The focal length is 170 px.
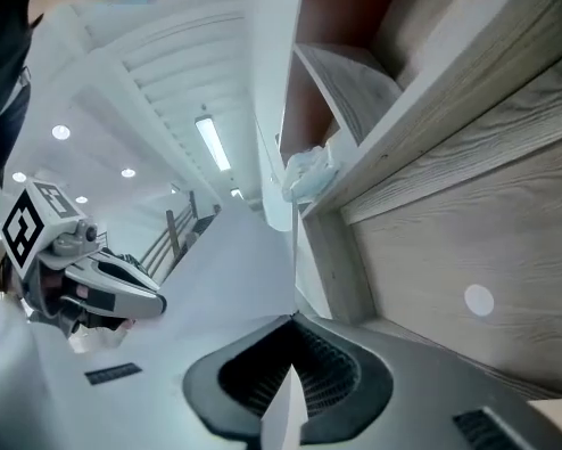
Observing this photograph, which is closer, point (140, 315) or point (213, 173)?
point (140, 315)

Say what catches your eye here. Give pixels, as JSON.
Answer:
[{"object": "sheet", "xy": [215, 272]}]

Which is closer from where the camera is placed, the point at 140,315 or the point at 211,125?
the point at 140,315

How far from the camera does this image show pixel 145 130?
5.238 ft

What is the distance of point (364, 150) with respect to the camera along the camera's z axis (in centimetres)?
14.6

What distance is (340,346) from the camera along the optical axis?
0.066 metres

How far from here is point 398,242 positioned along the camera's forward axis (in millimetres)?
288

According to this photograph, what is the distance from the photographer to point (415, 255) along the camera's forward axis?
0.820 ft

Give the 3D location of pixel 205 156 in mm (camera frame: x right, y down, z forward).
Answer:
(-1324, -1191, 2784)

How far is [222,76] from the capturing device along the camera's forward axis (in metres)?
1.520

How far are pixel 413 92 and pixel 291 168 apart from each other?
245mm

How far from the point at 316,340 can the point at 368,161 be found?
17.3 cm

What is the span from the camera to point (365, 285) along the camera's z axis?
425mm

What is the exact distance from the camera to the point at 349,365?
57mm

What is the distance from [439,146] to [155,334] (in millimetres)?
385

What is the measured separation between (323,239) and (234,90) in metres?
2.213

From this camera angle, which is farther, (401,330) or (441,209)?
(401,330)

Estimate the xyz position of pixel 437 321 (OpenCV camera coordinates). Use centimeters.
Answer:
(27.6, 17.2, 20.9)
